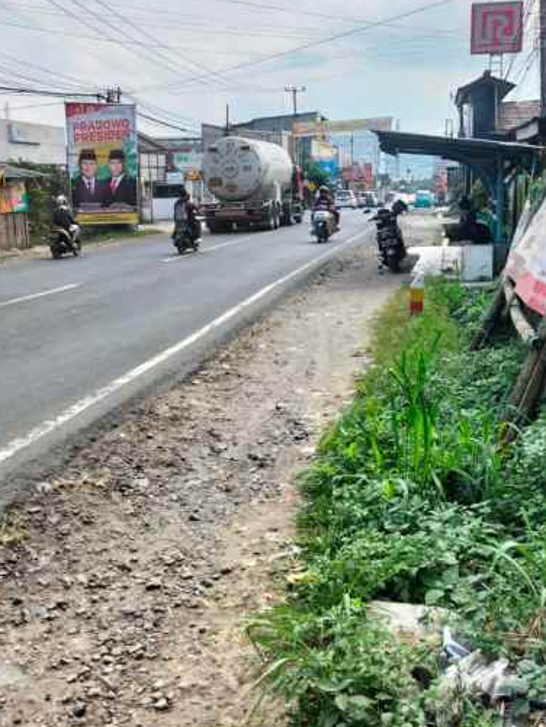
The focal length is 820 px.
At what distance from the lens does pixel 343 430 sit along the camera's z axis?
17.7 feet

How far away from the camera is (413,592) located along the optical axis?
3.39m

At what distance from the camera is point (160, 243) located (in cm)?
2683

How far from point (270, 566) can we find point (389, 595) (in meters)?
0.80

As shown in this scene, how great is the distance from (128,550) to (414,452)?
5.21 ft

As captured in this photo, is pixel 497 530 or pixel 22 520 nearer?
pixel 497 530

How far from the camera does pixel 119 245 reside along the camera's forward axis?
2616 centimetres

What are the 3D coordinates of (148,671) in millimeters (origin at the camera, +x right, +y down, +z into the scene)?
(-484, 1188, 3236)

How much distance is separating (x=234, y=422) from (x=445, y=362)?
195 cm

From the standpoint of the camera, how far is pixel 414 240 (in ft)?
92.3

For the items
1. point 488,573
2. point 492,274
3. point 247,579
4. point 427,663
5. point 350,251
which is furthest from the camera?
point 350,251

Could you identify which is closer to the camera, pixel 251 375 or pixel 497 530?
pixel 497 530

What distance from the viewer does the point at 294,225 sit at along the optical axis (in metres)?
35.9

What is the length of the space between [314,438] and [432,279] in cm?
875

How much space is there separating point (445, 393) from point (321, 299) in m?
7.63

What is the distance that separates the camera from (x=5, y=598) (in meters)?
3.74

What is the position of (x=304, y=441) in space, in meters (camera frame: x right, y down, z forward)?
(0.22, 0.56, 5.99)

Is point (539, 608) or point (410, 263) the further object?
point (410, 263)

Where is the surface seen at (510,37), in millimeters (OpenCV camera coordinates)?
(10429, -14390, 36050)

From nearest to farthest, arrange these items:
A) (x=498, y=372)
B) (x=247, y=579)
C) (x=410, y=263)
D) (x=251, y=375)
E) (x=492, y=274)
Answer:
(x=247, y=579)
(x=498, y=372)
(x=251, y=375)
(x=492, y=274)
(x=410, y=263)

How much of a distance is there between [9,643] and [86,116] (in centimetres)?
2920

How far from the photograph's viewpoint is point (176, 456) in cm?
570

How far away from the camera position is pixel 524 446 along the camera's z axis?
434cm
